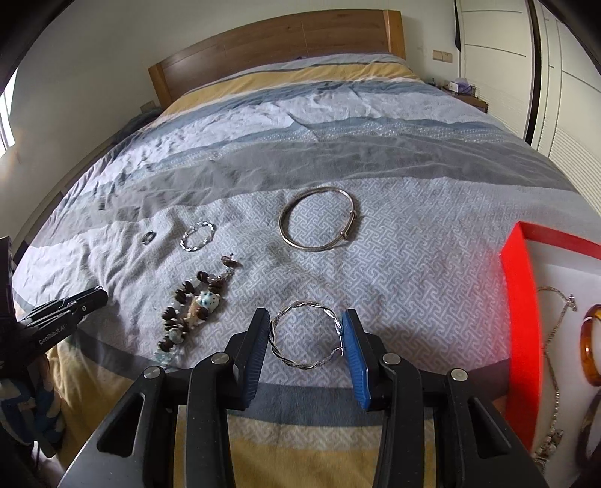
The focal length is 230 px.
**I'd like the distance from the camera to the spot at pixel (264, 122).
A: 208 cm
B: 45 cm
C: 21 cm
D: 97 cm**
B

**If you measured straight from the spot at pixel (225, 152) to the spot at pixel (449, 376) with a ruler, what would you get?
A: 71 cm
B: 42 cm**
B

**distance the spot at pixel (388, 304) and the spot at pixel (281, 408)
A: 9 cm
B: 19 cm
C: 41 cm**
A

